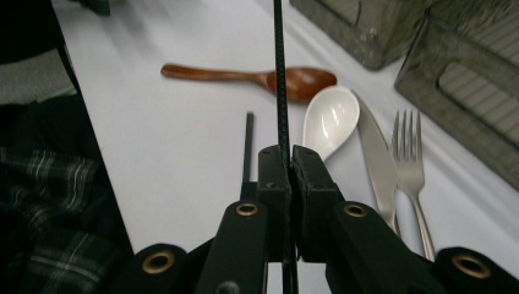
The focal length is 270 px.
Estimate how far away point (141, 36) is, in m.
0.328
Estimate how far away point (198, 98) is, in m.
0.266
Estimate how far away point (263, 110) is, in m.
0.248
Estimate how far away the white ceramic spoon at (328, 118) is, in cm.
22.6
